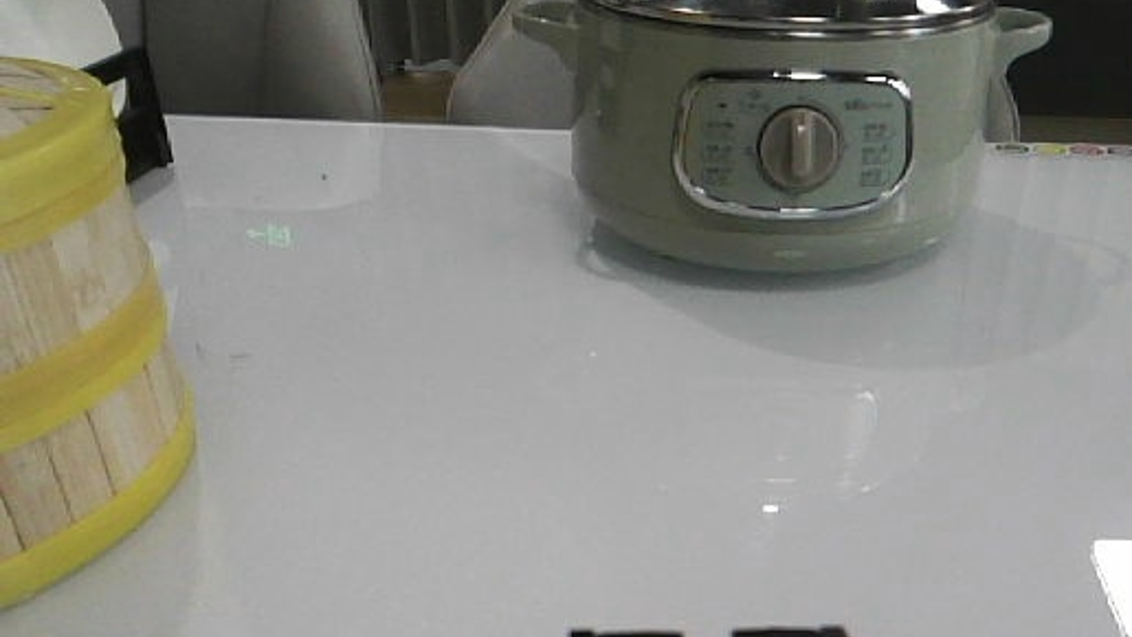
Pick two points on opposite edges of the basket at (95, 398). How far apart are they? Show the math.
Real size ≈ 17.2 cm
Edge pixels: (97, 82), (97, 554)
Apparent size = 554 − 82 = 472 px
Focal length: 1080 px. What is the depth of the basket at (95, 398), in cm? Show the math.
Depth = focal length × real size ÷ apparent size = 1080 × 17.2 ÷ 472 = 39.4 cm
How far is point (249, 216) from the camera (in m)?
0.680
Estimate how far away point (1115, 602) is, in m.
0.378
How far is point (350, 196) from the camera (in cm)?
71.9
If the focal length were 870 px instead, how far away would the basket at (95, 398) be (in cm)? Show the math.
Depth = focal length × real size ÷ apparent size = 870 × 17.2 ÷ 472 = 31.7 cm
